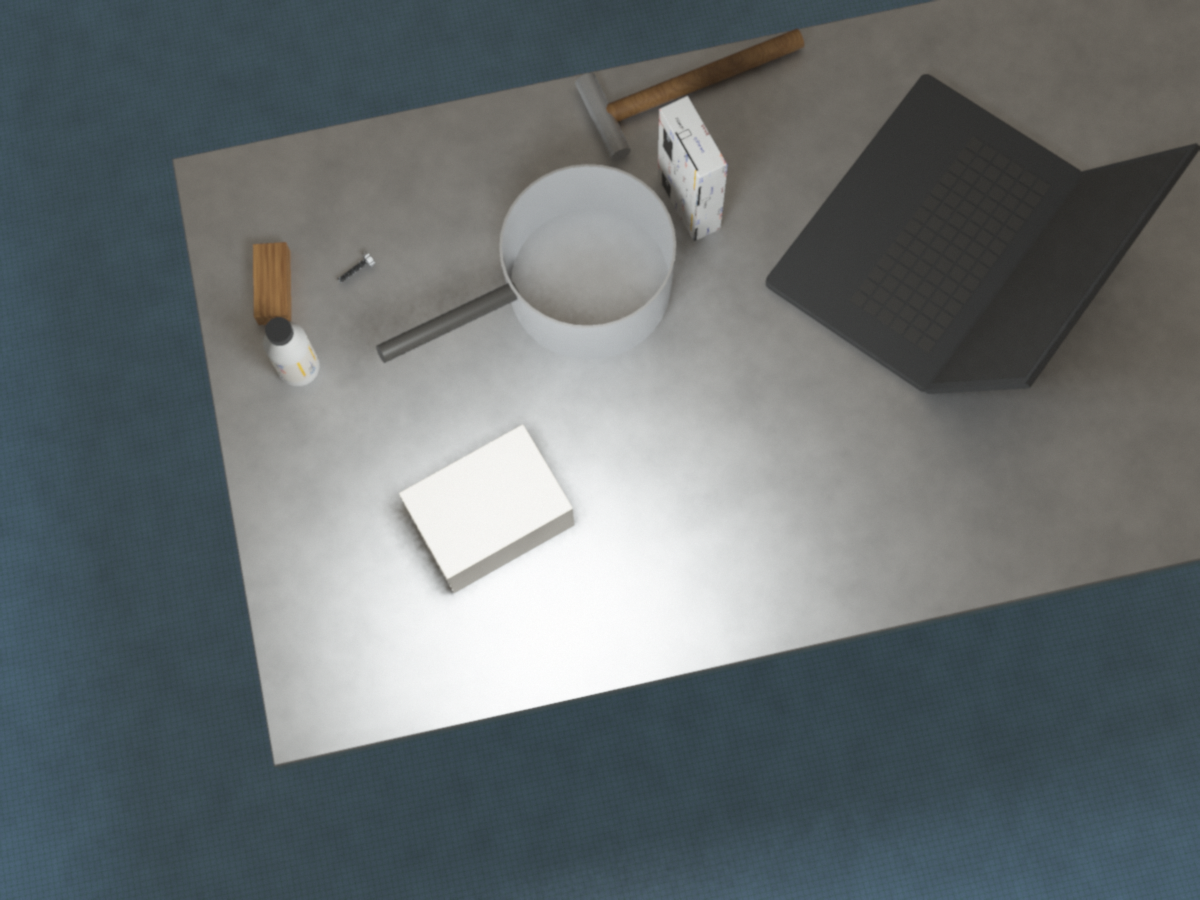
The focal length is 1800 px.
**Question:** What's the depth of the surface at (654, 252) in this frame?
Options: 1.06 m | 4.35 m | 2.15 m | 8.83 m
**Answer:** 2.15 m

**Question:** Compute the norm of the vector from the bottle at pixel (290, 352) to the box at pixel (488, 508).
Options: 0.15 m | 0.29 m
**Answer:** 0.29 m

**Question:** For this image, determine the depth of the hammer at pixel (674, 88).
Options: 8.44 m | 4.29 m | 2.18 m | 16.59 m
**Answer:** 2.18 m

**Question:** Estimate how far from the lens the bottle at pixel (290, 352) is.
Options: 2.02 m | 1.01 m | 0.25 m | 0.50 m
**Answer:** 2.02 m

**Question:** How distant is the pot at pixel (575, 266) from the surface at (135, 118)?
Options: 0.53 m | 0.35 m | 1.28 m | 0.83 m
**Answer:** 1.28 m

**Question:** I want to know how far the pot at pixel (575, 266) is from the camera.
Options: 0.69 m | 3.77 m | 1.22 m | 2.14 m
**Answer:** 2.14 m

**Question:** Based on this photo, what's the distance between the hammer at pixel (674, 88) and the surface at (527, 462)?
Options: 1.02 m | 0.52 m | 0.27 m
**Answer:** 0.52 m

